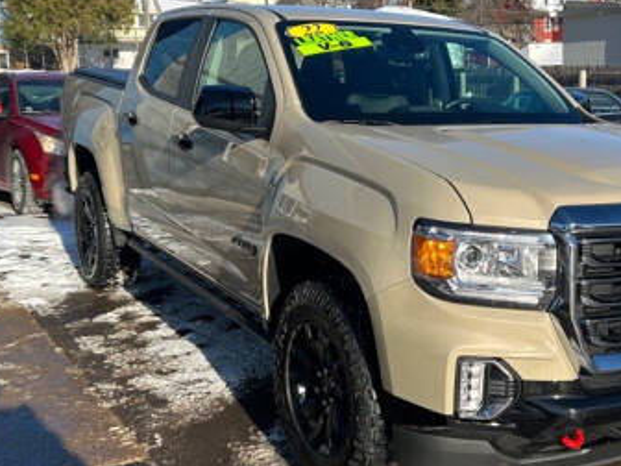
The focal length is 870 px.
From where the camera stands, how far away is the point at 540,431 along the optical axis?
8.78ft

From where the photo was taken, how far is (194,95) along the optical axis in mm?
4812

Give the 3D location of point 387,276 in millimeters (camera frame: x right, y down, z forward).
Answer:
(257, 145, 2890)

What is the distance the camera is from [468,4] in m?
75.0

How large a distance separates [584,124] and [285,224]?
158 centimetres

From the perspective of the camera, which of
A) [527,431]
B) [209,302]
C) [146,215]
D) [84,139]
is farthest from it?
[84,139]

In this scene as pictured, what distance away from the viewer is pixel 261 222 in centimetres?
382

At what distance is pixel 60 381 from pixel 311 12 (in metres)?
2.44

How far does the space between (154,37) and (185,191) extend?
158 centimetres

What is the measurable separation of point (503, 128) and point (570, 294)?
124cm

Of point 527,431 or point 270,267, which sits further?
point 270,267

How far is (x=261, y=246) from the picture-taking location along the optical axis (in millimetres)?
3805

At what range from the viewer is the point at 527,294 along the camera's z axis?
2.72 meters

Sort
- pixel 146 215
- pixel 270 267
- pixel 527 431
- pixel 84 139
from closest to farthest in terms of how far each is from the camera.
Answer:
pixel 527 431 → pixel 270 267 → pixel 146 215 → pixel 84 139

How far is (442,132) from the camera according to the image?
357 cm

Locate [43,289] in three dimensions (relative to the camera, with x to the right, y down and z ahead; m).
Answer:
(-2.06, 0.44, 7.02)

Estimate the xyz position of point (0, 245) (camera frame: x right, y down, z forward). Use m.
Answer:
(-2.95, 0.12, 8.70)

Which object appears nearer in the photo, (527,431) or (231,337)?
(527,431)

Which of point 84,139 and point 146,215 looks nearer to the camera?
point 146,215

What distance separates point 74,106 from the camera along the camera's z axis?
704cm

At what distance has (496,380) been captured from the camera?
271 centimetres

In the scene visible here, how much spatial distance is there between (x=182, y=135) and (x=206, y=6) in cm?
88

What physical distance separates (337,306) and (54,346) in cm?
298
